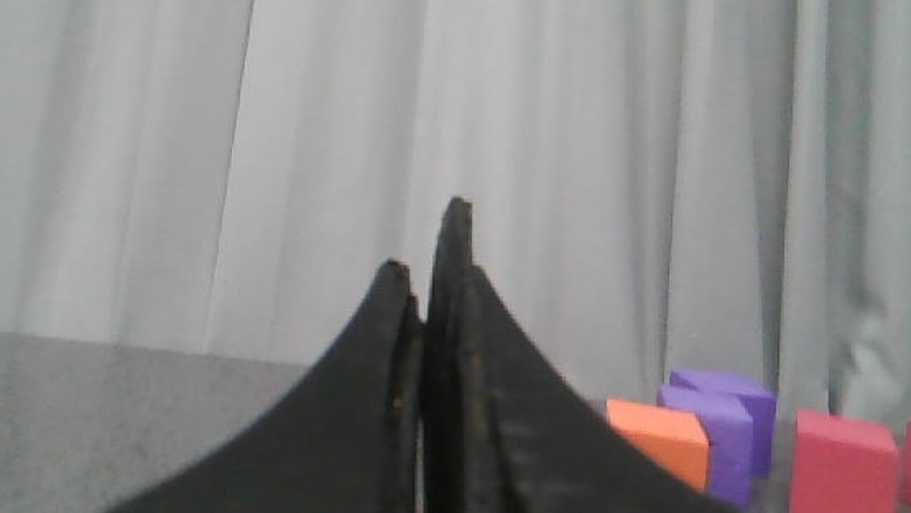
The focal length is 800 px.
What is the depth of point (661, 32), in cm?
80.0
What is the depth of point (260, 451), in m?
0.07
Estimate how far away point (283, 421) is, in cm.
7.5
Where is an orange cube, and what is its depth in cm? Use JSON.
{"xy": [670, 436], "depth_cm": 50.0}
